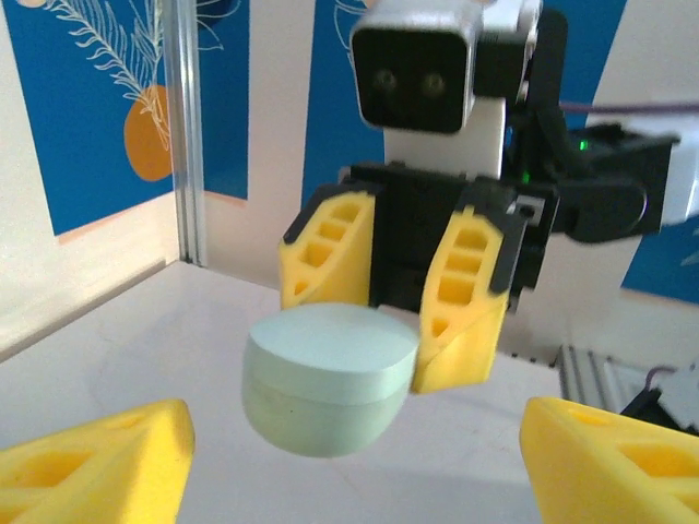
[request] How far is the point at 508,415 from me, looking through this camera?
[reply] About 56.4 centimeters.
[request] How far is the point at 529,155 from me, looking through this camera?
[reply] About 24.7 centimeters.
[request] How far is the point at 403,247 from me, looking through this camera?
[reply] About 19.2 centimeters.
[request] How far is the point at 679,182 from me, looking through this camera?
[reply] About 24.1 centimeters.
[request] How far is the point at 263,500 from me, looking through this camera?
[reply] About 42.2 centimeters.
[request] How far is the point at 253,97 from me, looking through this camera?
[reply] About 73.5 centimeters.
